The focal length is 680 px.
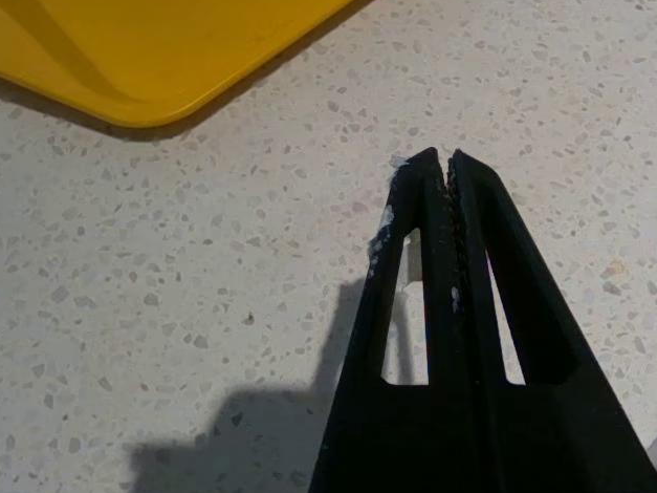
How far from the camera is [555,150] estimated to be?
0.228 metres

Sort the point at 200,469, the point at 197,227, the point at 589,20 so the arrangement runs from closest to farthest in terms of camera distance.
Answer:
1. the point at 200,469
2. the point at 197,227
3. the point at 589,20

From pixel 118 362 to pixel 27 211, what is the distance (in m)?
0.062

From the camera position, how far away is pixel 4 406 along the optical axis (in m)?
0.209

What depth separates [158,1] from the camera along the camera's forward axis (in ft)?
0.846

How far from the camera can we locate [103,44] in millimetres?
253

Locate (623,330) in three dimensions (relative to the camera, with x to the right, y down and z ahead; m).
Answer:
(0.091, 0.026, 0.205)

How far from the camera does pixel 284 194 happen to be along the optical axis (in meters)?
0.228

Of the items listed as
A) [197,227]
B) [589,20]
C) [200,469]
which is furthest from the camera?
[589,20]

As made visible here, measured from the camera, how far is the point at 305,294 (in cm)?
21.6

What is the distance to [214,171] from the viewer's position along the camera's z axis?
23.3 centimetres

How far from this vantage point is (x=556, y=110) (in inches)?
9.18

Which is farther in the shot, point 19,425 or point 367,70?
point 367,70

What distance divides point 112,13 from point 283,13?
0.212ft

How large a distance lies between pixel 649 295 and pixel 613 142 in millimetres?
55

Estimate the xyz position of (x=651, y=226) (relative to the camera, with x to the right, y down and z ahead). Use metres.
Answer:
(0.107, -0.007, 0.216)

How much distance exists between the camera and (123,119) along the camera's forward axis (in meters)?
0.227

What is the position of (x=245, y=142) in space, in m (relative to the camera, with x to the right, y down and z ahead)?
(-0.028, -0.036, 0.236)

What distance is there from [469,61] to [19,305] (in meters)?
0.173

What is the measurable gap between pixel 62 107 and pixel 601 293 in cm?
19.5

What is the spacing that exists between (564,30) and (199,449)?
7.57 inches

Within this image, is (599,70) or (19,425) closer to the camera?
(19,425)
